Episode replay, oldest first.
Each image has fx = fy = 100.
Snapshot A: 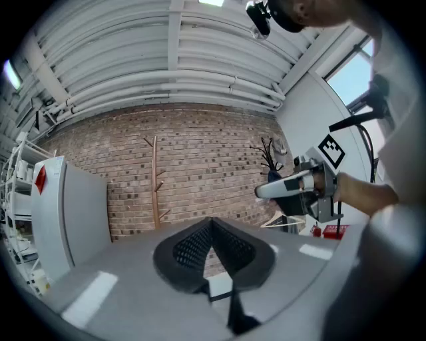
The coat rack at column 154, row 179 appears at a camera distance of 60.0 centimetres.
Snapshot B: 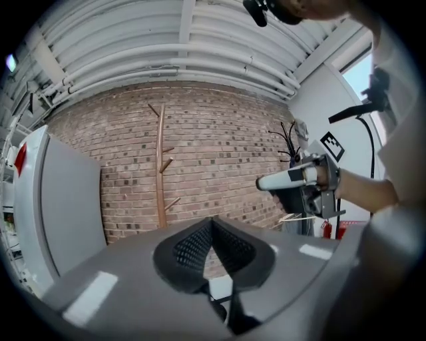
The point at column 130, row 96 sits 78.5 centimetres from the camera.
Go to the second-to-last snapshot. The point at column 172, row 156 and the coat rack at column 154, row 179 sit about 46.1 centimetres from each other.
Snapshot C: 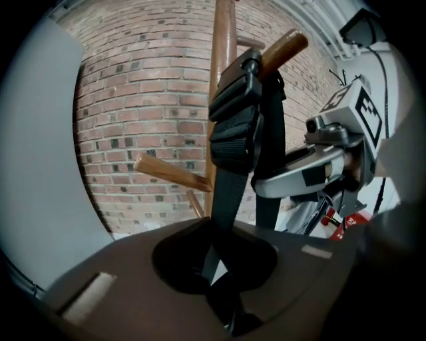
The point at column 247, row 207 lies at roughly 66.6 centimetres from the camera.
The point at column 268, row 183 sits 9.6 centimetres from the camera.
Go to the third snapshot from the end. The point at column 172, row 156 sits 100.7 centimetres from the camera.
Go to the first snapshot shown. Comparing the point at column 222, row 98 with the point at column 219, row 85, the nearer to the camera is the point at column 219, row 85.
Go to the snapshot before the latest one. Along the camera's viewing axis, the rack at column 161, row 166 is 43.4 centimetres out.
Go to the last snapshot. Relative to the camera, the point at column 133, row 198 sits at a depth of 45.5 centimetres.
